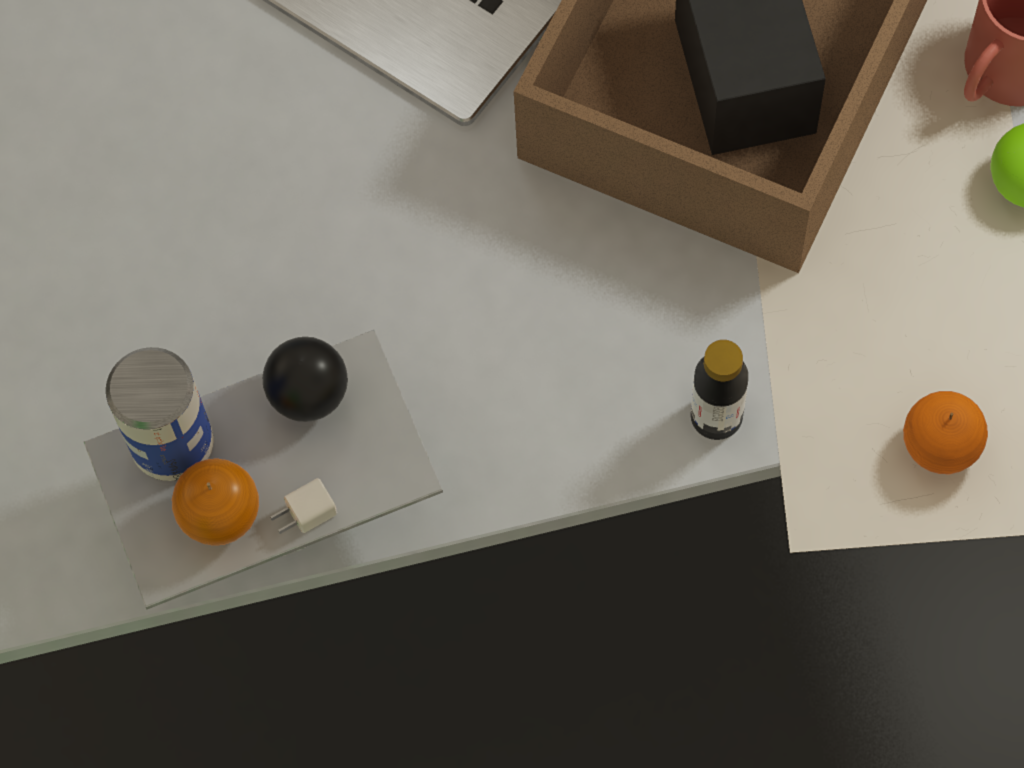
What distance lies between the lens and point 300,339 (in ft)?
6.783

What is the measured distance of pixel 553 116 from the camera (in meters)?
2.166

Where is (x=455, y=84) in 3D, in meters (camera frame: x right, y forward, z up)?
(-0.049, 2.284, 0.257)

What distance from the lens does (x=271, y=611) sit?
2.872 m

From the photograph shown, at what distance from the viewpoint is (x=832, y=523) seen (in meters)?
2.138

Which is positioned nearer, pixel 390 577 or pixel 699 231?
pixel 699 231

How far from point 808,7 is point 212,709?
1.029 m

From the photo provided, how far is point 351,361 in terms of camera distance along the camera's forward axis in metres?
2.120

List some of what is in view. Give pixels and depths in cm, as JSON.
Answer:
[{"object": "charger", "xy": [308, 506], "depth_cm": 205.0}, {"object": "mug", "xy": [996, 53], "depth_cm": 218.8}]

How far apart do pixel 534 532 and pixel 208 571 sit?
0.276 m

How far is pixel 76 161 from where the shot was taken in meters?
2.280

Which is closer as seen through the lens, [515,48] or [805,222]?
[805,222]

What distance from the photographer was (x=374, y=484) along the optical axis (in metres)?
2.081

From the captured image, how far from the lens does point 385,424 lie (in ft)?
6.887

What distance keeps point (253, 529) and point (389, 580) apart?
2.691 feet

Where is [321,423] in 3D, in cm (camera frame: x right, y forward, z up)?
(-15.1, 210.1, -3.1)

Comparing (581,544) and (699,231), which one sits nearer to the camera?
(699,231)

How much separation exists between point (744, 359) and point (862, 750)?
74.7 centimetres
